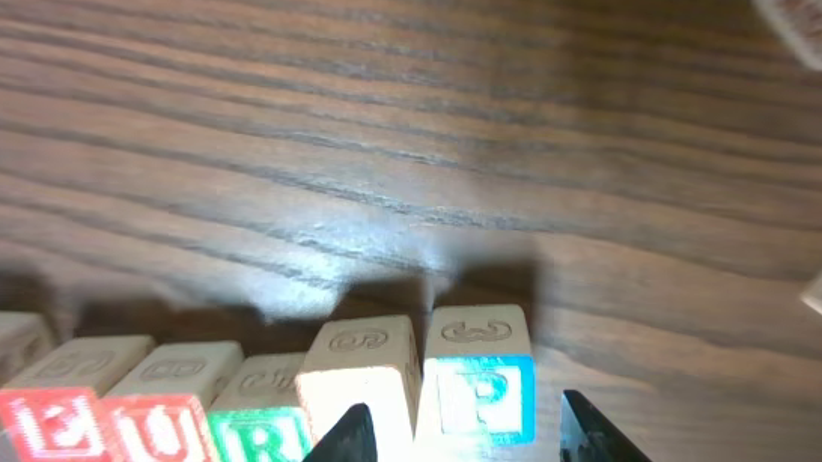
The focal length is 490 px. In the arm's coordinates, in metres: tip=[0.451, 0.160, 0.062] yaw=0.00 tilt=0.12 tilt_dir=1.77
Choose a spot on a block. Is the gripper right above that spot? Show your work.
Block: at (47, 404)
Going straight down, the gripper lands at: (457, 324)
Error right in the image ≈ -0.121 m
Error up in the image ≈ -0.022 m
Image right, in the arm's axes = (cos(yaw), sin(yaw)) = (cos(0.00), sin(0.00)) = (1.000, 0.000)
Image up, in the arm's axes = (-sin(yaw), cos(yaw)) = (0.000, 1.000)
Move = error right × image right + error up × image up = -0.121 × (1.000, 0.000) + (-0.022) × (0.000, 1.000) = (-0.121, -0.022) m
New position = tip + move = (0.451, 0.160) + (-0.121, -0.022) = (0.330, 0.138) m
Distance to move = √((-0.121)² + (-0.022)²) = 0.123 m
Lined up (within 0.02 m)? 0.123 ≥ 0.02, so no
